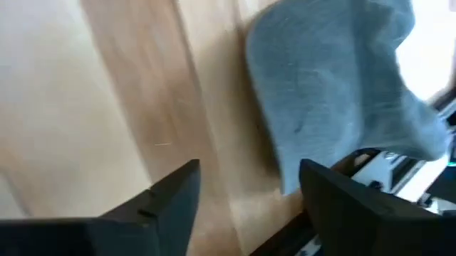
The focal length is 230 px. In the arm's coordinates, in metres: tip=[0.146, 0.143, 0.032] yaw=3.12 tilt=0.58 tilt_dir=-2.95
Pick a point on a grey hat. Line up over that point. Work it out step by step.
Grey hat: pixel (340, 107)
Going straight down, the gripper lands at: (204, 140)
Offset right in the image ≈ 0.098 m
Offset up in the image ≈ 0.018 m
Image right, in the arm's axes = (cos(yaw), sin(yaw)) = (cos(3.12), sin(3.12)) = (-1.000, 0.022)
Image up, in the arm's axes = (-sin(yaw), cos(yaw)) = (-0.022, -1.000)
Move = offset right × image right + offset up × image up = 0.098 × (-1.000, 0.022) + 0.018 × (-0.022, -1.000) = (-0.098, -0.016) m
New position = tip + move = (0.146, 0.143) + (-0.098, -0.016) = (0.048, 0.127) m
Length of the move = √((-0.098)² + (-0.016)²) = 0.099 m
Lined up before the move (within 0.02 m)? 0.099 ≥ 0.02, so no
